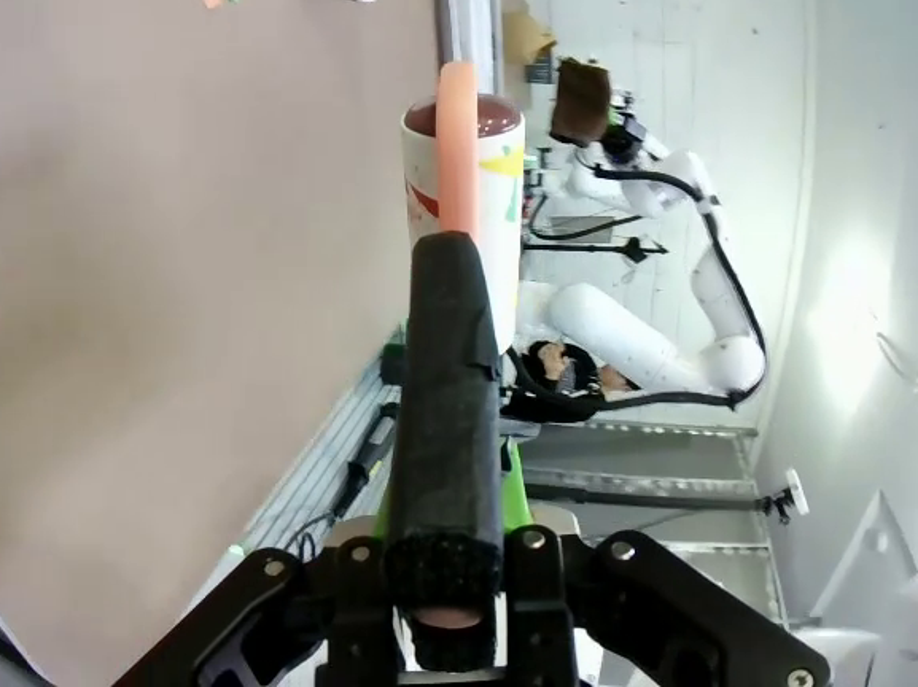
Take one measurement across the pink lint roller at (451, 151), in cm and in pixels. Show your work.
Physical size ≈ 1.2 cm
Opposite edges: (436, 151), (478, 151)
Size in the image = 478 - 436 = 42 px
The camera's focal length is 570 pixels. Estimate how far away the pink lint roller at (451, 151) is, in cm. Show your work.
Depth = focal length * physical size / size in the image = 570 * 1.2 / 42 = 16.3 cm
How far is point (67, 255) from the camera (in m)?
0.21
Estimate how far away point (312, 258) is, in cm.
44.7
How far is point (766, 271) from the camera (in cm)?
372.5
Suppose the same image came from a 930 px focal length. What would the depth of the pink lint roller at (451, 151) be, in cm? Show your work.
Depth = focal length * physical size / size in the image = 930 * 1.2 / 42 = 26.6 cm
